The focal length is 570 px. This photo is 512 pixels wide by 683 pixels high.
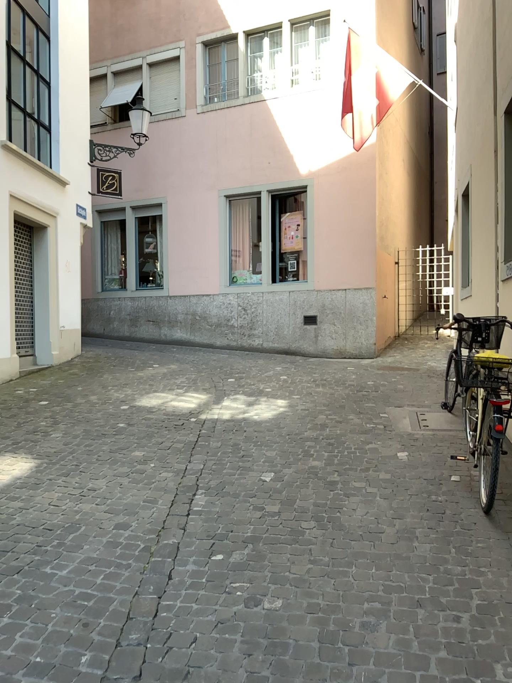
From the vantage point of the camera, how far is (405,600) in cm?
247

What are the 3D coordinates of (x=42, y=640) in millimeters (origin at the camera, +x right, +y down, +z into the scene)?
(-858, 1204, 2287)

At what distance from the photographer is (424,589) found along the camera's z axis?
255 centimetres

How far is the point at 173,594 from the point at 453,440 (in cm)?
298

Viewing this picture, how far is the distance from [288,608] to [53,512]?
1.72 metres

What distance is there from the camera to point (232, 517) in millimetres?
3434

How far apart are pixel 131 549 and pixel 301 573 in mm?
935

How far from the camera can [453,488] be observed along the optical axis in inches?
148

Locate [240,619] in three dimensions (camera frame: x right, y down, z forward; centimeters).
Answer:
(-7, 117, 239)

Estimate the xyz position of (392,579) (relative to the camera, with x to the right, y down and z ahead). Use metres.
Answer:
(0.63, 1.11, 2.65)

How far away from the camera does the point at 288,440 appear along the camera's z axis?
195 inches

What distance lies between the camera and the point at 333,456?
449 centimetres

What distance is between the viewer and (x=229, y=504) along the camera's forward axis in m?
3.64

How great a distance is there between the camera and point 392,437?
4.89 metres

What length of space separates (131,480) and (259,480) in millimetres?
910

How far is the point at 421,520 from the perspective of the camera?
10.8 feet
